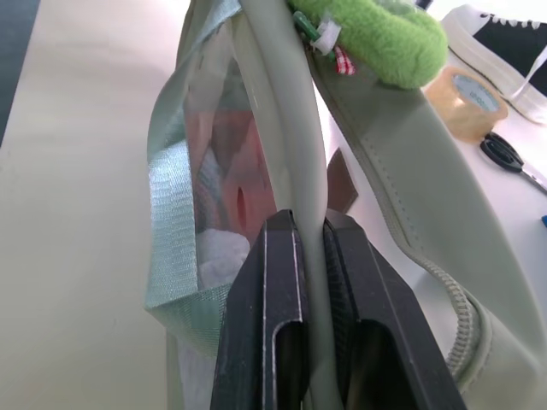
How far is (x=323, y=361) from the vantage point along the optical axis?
6.6 centimetres

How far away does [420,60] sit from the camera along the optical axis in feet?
0.374

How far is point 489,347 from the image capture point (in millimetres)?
75

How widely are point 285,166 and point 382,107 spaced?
0.051 metres

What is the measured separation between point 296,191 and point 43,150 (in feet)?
0.791

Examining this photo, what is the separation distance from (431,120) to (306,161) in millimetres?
62

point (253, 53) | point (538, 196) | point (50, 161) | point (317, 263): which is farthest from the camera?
point (538, 196)

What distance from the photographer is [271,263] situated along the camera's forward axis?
68mm

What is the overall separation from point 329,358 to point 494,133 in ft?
1.698

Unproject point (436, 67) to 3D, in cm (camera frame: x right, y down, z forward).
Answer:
(5.9, -4.8, 11.7)

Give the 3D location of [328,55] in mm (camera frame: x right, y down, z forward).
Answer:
(21, -52, 116)

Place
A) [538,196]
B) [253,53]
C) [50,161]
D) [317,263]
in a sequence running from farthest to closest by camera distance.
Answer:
[538,196] → [50,161] → [253,53] → [317,263]

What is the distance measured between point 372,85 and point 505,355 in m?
0.090

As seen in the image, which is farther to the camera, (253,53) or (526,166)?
(526,166)

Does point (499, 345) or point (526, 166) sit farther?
point (526, 166)

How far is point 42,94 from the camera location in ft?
0.918

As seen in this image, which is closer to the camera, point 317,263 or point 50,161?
point 317,263

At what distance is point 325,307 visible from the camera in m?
0.069

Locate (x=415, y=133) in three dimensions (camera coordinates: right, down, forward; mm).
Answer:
(52, -25, 119)

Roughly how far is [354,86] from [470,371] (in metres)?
0.093

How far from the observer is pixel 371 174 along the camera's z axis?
119 millimetres

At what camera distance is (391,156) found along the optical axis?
0.388 feet

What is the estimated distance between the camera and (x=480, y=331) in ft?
0.251
